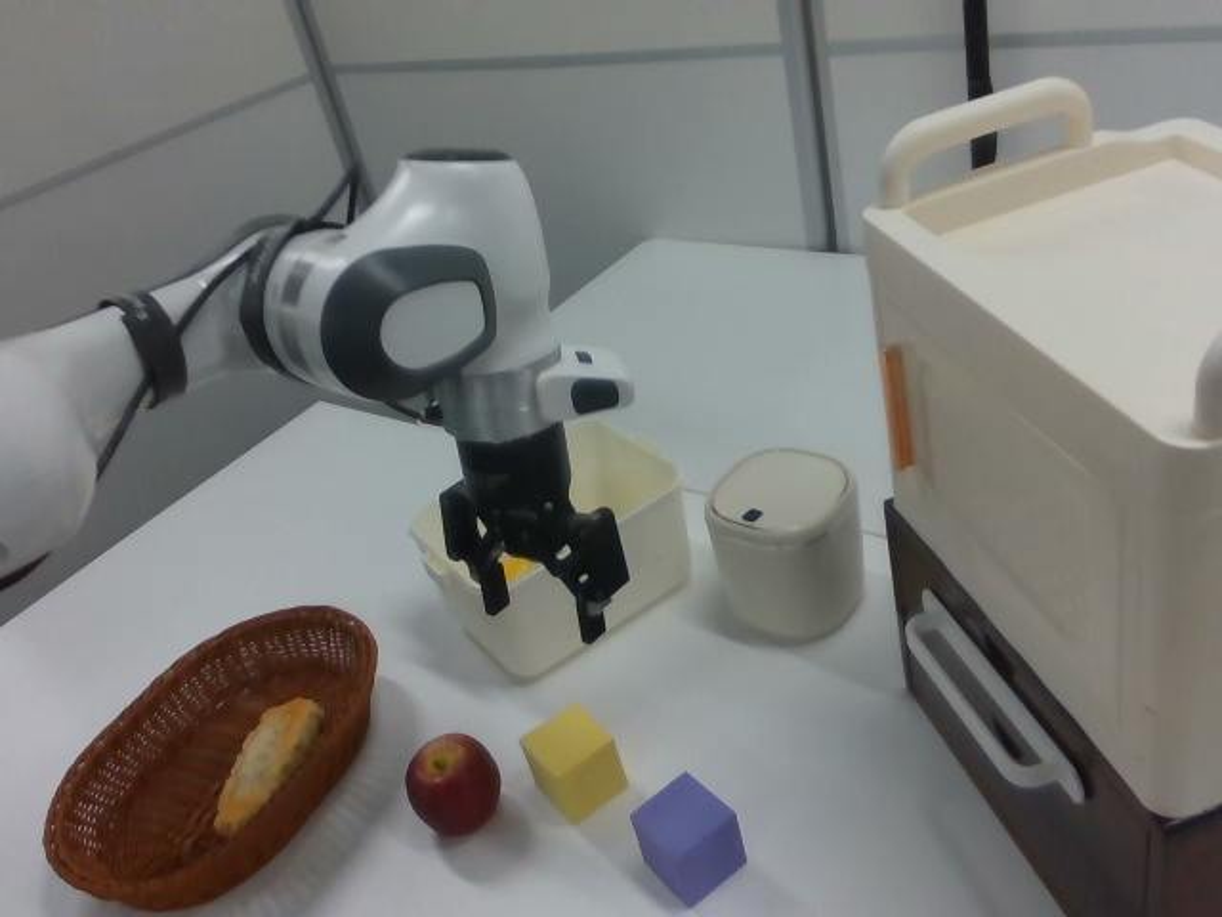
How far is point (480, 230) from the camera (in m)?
0.690
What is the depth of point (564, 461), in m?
0.792
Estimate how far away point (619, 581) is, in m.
0.803
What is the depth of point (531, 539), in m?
0.800
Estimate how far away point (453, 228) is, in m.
0.680
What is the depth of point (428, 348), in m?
0.665
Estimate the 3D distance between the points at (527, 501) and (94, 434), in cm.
28.4
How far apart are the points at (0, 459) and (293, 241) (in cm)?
23.3
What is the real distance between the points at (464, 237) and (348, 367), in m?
0.106
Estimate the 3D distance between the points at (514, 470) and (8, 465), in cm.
32.3
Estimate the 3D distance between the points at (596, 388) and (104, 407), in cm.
29.6
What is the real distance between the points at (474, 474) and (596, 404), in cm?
9.6
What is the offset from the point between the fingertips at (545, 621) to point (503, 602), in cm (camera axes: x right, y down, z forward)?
-3.4, -1.1, 2.5
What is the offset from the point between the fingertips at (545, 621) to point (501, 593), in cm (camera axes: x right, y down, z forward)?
-3.5, -1.9, 2.2
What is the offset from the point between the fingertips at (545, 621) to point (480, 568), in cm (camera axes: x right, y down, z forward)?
-4.8, -4.0, -0.2
